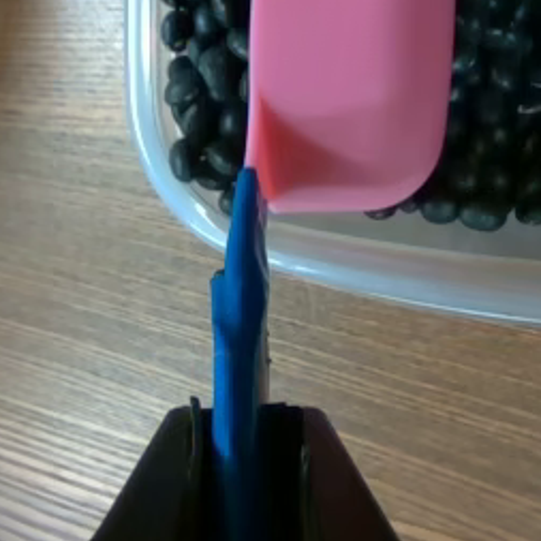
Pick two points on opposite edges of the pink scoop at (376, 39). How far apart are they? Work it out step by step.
Physical size ≈ 3.9 cm
Endpoints: (250, 33), (453, 43)
Size in pixels = √((453 - 250)² + (43 - 33)²) = 203 px
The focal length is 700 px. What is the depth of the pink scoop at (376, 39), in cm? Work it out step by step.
Depth = focal length × physical size / size in pixels = 700 × 3.9 / 203 = 13.4 cm
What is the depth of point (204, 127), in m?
0.160
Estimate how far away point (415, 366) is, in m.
0.219
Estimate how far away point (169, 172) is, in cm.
16.4
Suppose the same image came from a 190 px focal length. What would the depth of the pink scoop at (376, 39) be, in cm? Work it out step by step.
Depth = focal length × physical size / size in pixels = 190 × 3.9 / 203 = 3.7 cm
